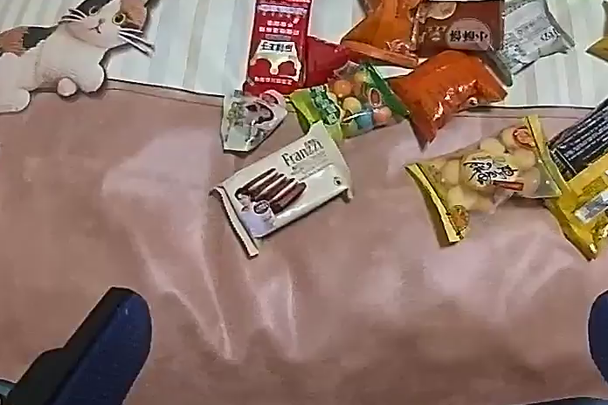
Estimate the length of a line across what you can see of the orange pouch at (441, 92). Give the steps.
True size ~ 8.1 cm
Endpoints: (408, 113), (488, 65)
Size in pixels = sqrt((488 - 408)**2 + (113 - 65)**2) = 93 px
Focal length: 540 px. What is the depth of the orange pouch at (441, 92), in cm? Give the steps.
Distance = focal length * true size / size in pixels = 540 * 8.1 / 93 = 47.0 cm
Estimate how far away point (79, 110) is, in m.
0.436
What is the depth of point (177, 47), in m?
0.468
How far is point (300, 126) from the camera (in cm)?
45.1
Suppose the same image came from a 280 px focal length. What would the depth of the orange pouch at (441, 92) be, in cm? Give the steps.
Distance = focal length * true size / size in pixels = 280 * 8.1 / 93 = 24.4 cm
